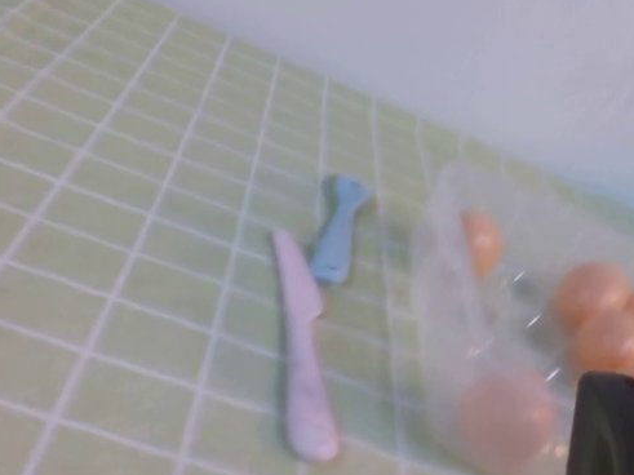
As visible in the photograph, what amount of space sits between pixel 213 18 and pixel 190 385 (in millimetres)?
451

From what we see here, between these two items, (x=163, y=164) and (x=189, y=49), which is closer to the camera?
(x=163, y=164)

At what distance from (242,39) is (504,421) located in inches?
18.88

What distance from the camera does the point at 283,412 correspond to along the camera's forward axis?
32.0 cm

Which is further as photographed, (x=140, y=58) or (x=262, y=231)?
(x=140, y=58)

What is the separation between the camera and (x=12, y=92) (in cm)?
44.7

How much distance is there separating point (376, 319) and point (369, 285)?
3.0 centimetres

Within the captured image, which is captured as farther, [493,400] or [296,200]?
[296,200]

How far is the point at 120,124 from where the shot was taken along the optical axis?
46.9cm

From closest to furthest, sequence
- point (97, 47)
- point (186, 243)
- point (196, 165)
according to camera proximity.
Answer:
point (186, 243) < point (196, 165) < point (97, 47)

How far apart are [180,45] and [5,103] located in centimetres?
21.2

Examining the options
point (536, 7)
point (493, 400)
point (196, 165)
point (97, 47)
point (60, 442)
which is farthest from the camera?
point (536, 7)

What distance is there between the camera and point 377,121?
67.8 cm

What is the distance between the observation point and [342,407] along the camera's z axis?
33.8cm

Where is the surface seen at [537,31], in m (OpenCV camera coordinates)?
(0.196, -0.182, 0.698)

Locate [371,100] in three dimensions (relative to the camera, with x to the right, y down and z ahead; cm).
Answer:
(5.0, -12.6, 72.0)

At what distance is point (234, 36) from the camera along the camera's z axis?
2.298 feet

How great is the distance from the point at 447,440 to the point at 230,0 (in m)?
0.465

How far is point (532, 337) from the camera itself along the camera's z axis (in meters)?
0.463

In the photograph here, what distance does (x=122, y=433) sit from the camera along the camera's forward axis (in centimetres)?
27.8

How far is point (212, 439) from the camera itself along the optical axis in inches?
11.53

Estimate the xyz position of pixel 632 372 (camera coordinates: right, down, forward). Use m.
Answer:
(0.185, 0.079, 0.454)

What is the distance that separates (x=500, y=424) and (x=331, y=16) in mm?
459
